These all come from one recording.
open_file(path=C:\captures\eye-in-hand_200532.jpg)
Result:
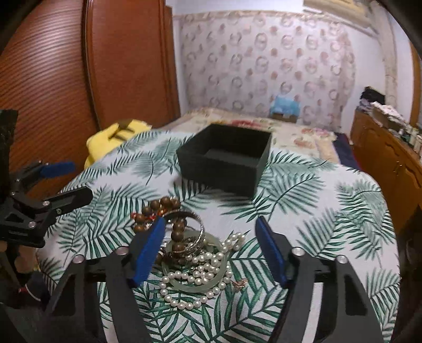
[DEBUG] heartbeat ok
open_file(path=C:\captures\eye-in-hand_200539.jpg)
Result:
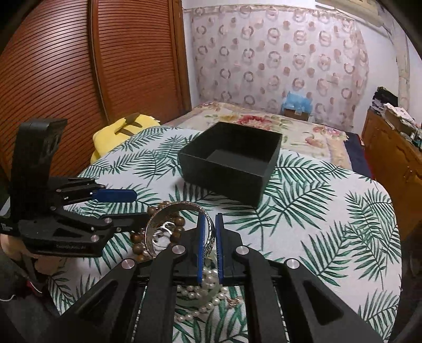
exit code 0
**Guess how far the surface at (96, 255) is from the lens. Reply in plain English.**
3.7 in or so.

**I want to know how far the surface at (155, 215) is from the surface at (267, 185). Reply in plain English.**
Approximately 7.0 in.

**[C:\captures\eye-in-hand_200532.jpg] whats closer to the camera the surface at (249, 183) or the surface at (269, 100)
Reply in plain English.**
The surface at (249, 183) is the nearer one.

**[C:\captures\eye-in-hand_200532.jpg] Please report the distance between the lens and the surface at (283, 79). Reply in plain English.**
I'd estimate 61.6 in.

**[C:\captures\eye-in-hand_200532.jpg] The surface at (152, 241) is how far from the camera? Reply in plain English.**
The depth is 3.4 in.

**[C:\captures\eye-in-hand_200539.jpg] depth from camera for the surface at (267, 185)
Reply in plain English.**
It's roughly 9.6 in from the lens.

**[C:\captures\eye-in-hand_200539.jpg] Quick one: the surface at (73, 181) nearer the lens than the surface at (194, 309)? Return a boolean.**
False

